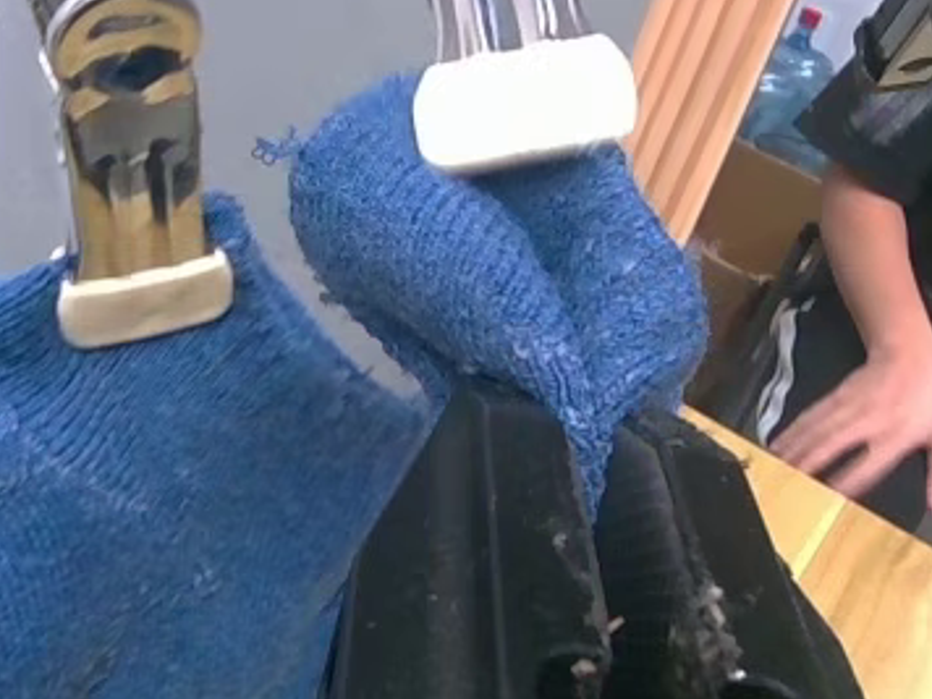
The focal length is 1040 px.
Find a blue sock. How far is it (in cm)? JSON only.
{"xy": [537, 278], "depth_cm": 8.9}
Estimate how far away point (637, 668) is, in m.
0.068
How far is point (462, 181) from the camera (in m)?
0.095
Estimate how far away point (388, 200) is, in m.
0.095
